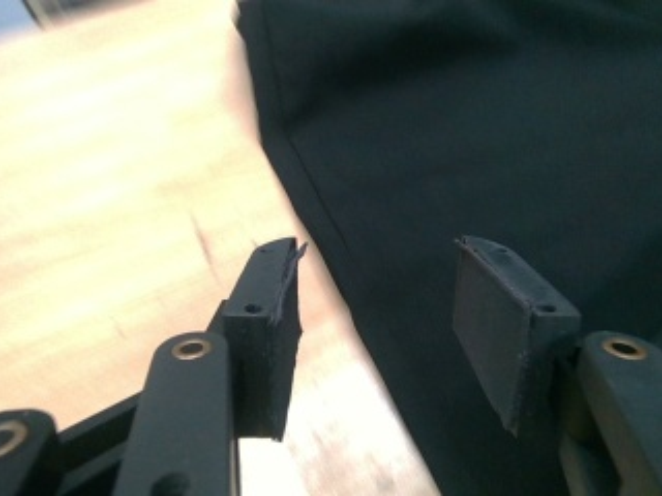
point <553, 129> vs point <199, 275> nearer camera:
point <199, 275>
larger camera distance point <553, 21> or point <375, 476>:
point <553, 21>
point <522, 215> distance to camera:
195 mm
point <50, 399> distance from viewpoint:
160 mm
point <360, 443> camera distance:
145 mm
